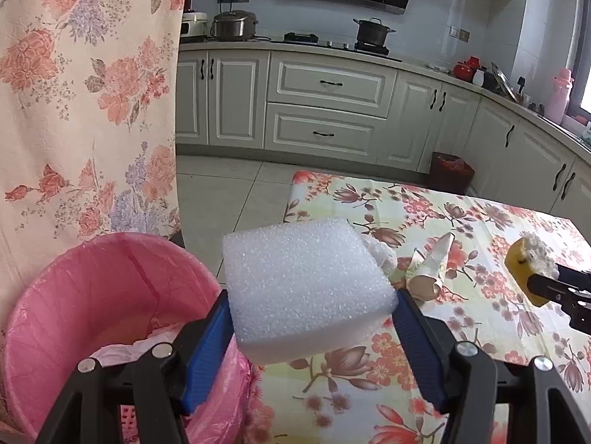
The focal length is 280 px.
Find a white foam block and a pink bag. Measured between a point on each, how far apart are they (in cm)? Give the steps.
White foam block: pixel (307, 289), depth ≈ 11.8 cm
Pink bag: pixel (118, 287), depth ≈ 27.0 cm
Difference in the image plane ≈ 23.3 cm
Depth difference = 27.0 − 11.8 = 15.2 cm
Distance = √(difference in the image plane² + depth difference²) = √(23.3² + 15.2²) = 27.8 cm
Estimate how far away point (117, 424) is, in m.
0.05
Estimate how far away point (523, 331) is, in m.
0.29
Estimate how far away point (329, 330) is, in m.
0.11
